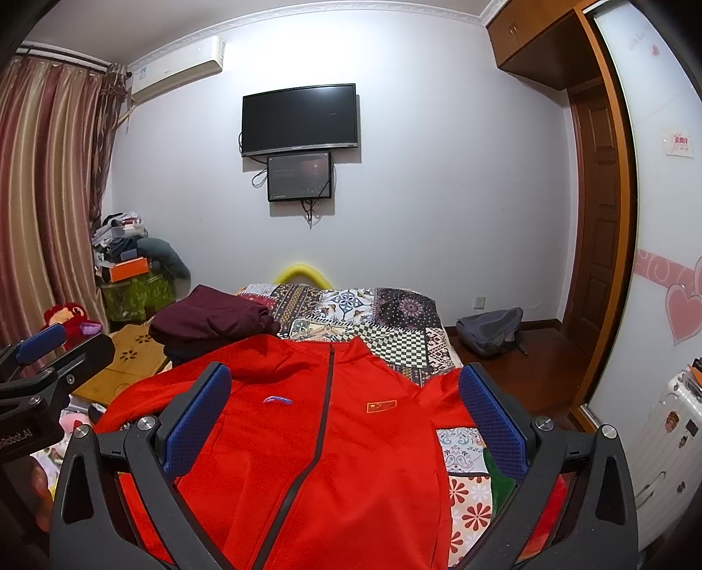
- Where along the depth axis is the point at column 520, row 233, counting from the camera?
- 1.62 metres.
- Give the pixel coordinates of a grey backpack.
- column 492, row 329
